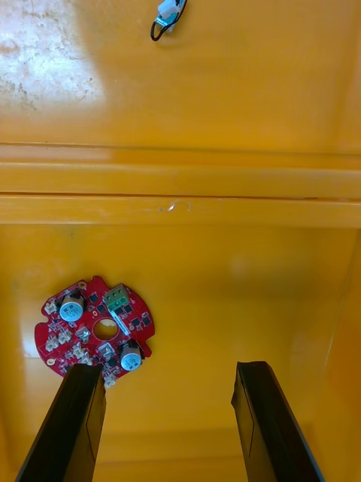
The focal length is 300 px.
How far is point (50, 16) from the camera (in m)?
0.173
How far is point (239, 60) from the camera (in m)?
0.188
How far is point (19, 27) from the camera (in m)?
0.174
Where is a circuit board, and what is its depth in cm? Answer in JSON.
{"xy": [74, 320], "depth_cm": 21.0}
